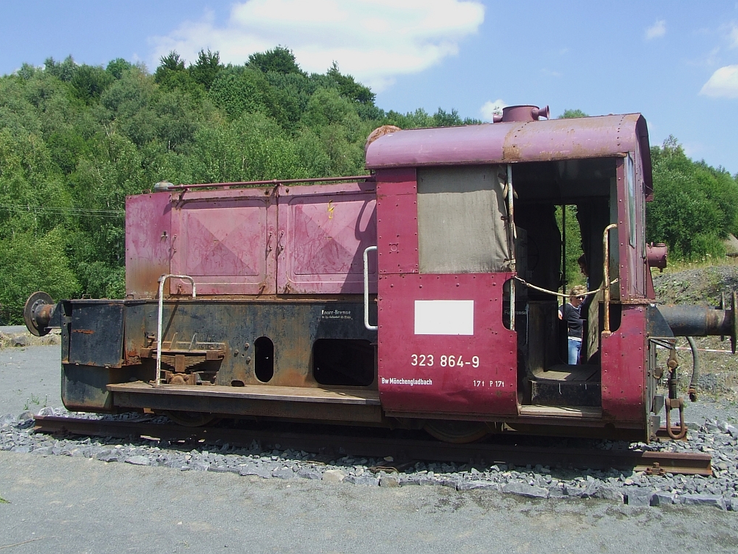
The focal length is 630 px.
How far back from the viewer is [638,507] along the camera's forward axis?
193 inches

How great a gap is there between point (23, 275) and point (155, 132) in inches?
1197

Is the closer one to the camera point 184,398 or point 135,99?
point 184,398

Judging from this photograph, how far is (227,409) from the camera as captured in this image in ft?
21.2

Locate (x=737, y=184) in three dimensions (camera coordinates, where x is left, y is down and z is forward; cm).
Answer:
(-4158, -1045, 7109)

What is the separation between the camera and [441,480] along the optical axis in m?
5.50

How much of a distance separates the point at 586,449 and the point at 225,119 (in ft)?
203

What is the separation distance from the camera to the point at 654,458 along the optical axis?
5697 mm

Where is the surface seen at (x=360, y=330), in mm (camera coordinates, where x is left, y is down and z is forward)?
(86, 551, 6469)

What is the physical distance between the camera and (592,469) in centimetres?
575

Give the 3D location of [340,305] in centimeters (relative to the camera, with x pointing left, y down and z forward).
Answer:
(30, 29, 656)

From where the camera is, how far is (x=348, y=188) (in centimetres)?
683

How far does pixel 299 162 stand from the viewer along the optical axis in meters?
37.9

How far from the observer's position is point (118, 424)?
7.29 meters

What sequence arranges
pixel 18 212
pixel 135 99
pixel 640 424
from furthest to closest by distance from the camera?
pixel 135 99
pixel 18 212
pixel 640 424

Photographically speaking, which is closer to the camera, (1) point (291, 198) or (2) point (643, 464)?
(2) point (643, 464)

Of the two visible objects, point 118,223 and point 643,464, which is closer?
point 643,464

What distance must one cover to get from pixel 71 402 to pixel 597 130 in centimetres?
625

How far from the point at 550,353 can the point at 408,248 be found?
2798mm

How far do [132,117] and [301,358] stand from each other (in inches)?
2363

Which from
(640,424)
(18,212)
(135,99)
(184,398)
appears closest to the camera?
(640,424)

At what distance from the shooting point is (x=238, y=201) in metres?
7.28

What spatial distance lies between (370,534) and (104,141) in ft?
139
